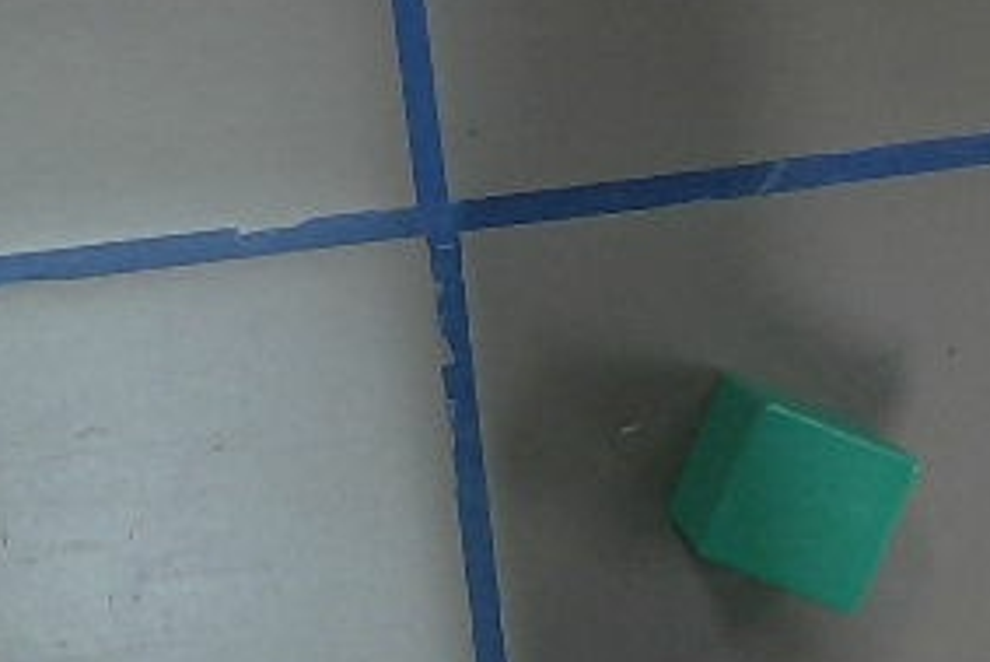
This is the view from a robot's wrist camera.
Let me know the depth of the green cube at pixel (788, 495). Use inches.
18.2 inches from the camera.
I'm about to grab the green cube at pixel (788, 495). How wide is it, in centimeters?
Probably around 6.0 centimeters.
